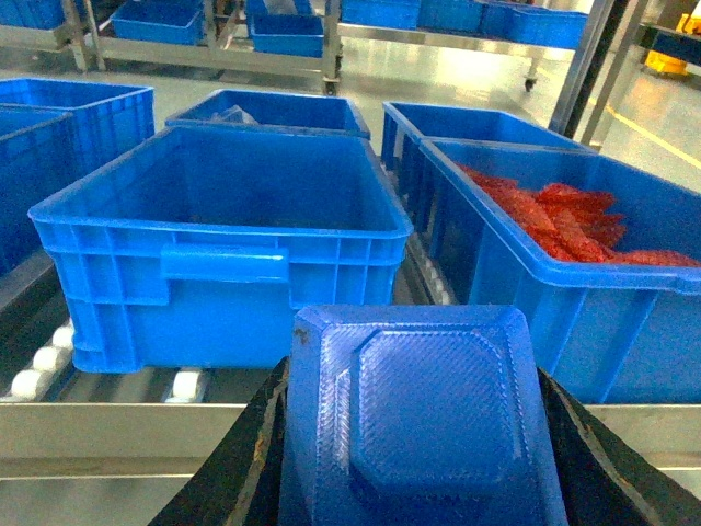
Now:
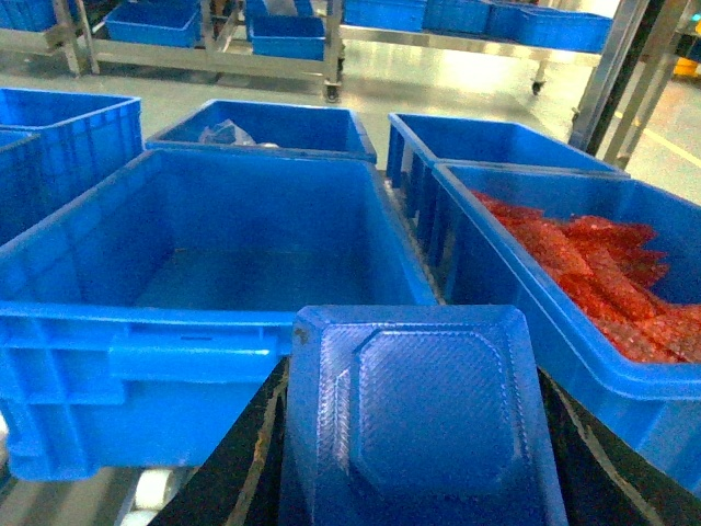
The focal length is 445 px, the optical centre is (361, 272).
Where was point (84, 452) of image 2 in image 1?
[134, 349]
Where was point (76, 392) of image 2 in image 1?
[130, 295]
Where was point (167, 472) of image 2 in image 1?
[197, 372]
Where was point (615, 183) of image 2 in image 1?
[582, 158]
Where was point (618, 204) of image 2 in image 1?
[585, 176]
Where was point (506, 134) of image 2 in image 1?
[490, 120]
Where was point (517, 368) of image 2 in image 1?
on the gripper
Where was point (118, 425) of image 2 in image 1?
[161, 326]
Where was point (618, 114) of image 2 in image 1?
[591, 101]
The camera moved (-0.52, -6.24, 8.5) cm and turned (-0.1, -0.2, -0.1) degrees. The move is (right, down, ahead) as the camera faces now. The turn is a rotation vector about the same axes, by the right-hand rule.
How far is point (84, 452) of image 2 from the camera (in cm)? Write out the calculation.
In image 1: (134, 349)
Lens distortion: small
With the camera's turn undone = (134, 349) rotated by (0.1, 0.2, 0.1) degrees = (136, 348)
Parallax in y = 348 - 452 = -104 px
Pixels from centre = 348 - 272 = 76 px
Depth = (focal length * move down - pixels from centre * move ahead) / parallax = (445 * (-6.24) - 76 * 8.5) / (-104) = (-2776.8 - 646) / (-104) = -3422.8 / (-104) = 32.9 cm
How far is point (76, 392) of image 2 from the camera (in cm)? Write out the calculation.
In image 1: (130, 295)
Lens distortion: small
With the camera's turn undone = (130, 295) rotated by (0.1, 0.2, 0.1) degrees = (132, 294)
Parallax in y = 294 - 392 = -98 px
Pixels from centre = 294 - 272 = 22 px
Depth = (focal length * move down - pixels from centre * move ahead) / parallax = (445 * (-6.24) - 22 * 8.5) / (-98) = (-2776.8 - 187) / (-98) = -2963.8 / (-98) = 30.2 cm
